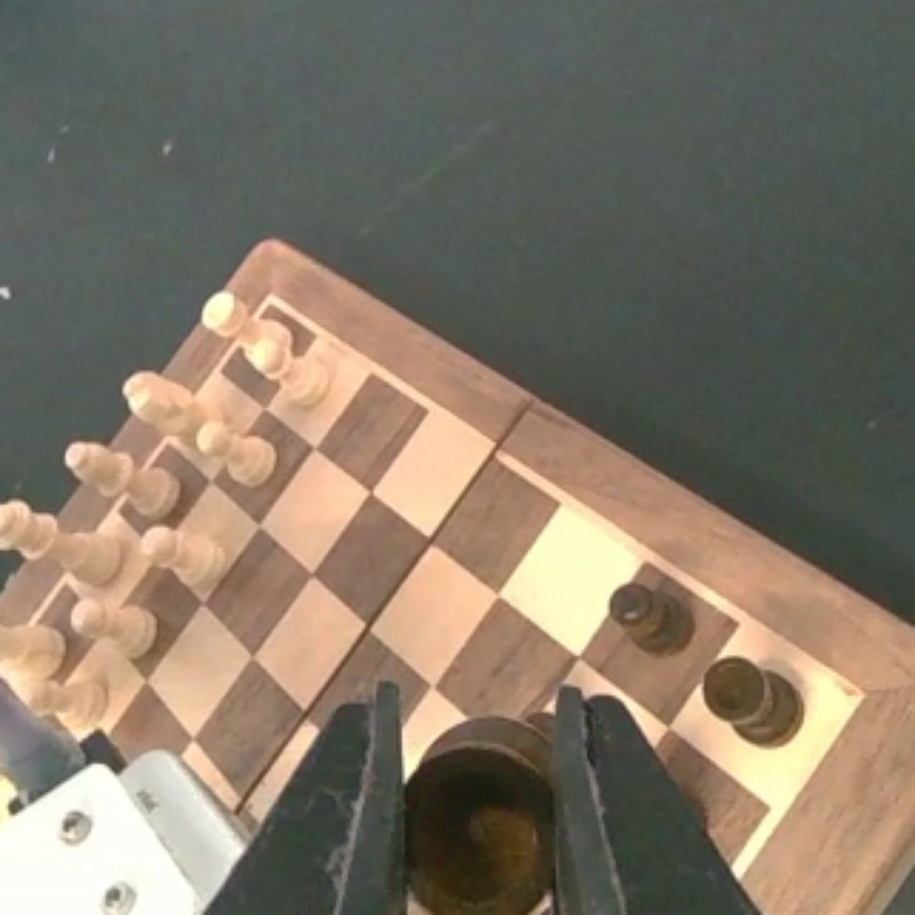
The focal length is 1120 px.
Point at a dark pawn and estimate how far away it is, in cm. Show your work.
Position in the image: (748, 696)
Endpoints: (733, 726), (774, 671)
Span in pixels = sqrt((774 - 733)^2 + (726 - 671)^2) = 69 px
True span: about 1.5 cm
Distance = focal length * true span / span in pixels = 1120 * 1.5 / 69 = 24.3 cm
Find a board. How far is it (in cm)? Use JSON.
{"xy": [437, 540], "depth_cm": 32.4}
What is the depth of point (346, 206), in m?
0.440
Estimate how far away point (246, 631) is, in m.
0.344
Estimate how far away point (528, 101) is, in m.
0.415
